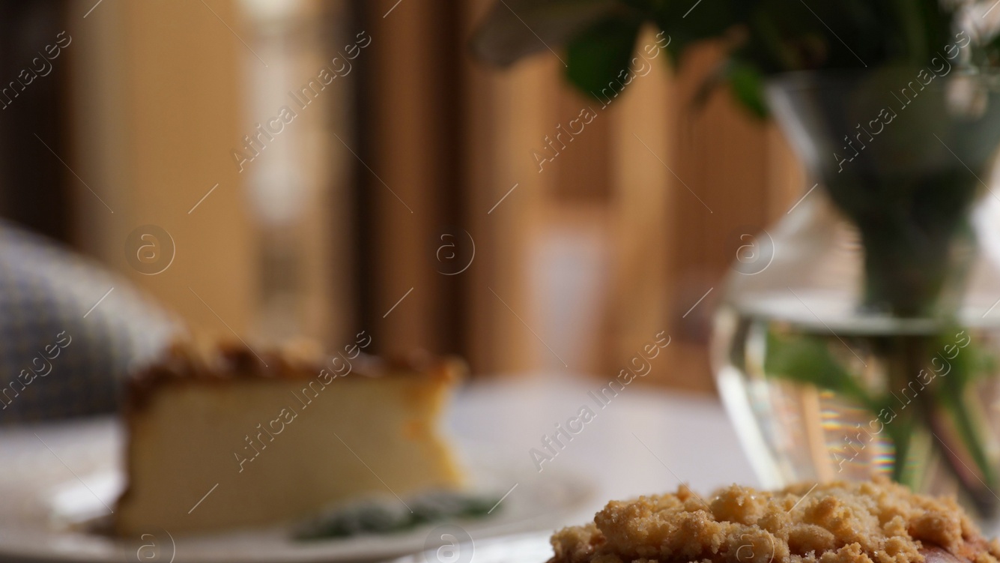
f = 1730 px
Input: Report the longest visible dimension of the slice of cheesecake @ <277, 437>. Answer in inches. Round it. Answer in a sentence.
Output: In real life, the slice of cheesecake @ <277, 437> is about 4 in long.
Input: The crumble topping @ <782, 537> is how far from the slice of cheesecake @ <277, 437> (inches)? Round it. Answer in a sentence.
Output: The slice of cheesecake @ <277, 437> and the crumble topping @ <782, 537> are 10 in apart.
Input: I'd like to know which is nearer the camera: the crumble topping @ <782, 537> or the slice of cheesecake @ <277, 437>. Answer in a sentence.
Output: In the depth comparison of the crumble topping @ <782, 537> and the slice of cheesecake @ <277, 437>, the closer one is the crumble topping.
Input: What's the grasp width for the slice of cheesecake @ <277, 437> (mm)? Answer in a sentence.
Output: Edge to edge, the slice of cheesecake @ <277, 437> spans 60 mm.
